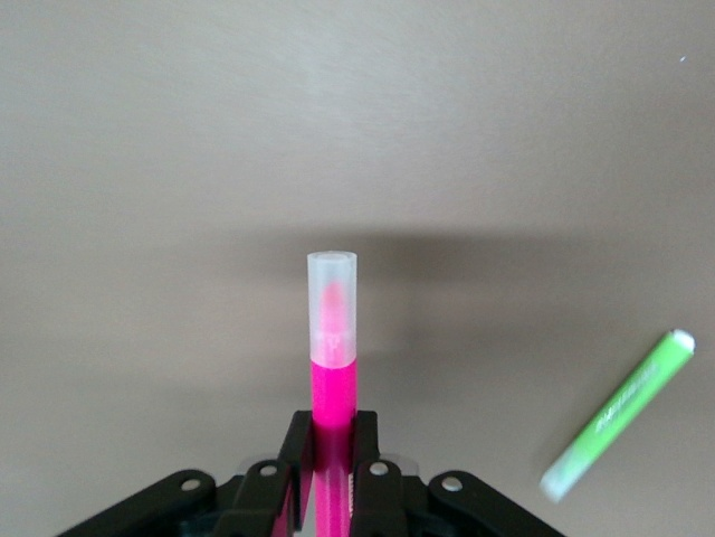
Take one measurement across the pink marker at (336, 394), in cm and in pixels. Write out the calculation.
Actual size ≈ 1.5 cm
Edge pixels: (312, 394), (355, 394)
Apparent size = 355 − 312 = 43 px
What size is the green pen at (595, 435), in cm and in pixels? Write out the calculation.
Actual size ≈ 13.8 cm
Edge pixels: (544, 492), (688, 334)
Apparent size = √((688 − 544)² + (492 − 334)²) = 214 px
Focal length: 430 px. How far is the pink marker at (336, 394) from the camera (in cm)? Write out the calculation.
Depth = focal length × actual size ÷ apparent size = 430 × 1.5 ÷ 43 = 15.0 cm
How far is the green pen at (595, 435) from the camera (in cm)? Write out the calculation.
Depth = focal length × actual size ÷ apparent size = 430 × 13.8 ÷ 214 = 27.7 cm
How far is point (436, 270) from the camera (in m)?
0.26
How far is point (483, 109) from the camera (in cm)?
23.3
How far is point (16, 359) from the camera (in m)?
0.28
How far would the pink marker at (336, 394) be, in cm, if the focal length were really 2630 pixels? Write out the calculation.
Depth = focal length × actual size ÷ apparent size = 2630 × 1.5 ÷ 43 = 91.7 cm
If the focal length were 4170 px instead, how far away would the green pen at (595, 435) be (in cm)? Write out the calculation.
Depth = focal length × actual size ÷ apparent size = 4170 × 13.8 ÷ 214 = 268.9 cm
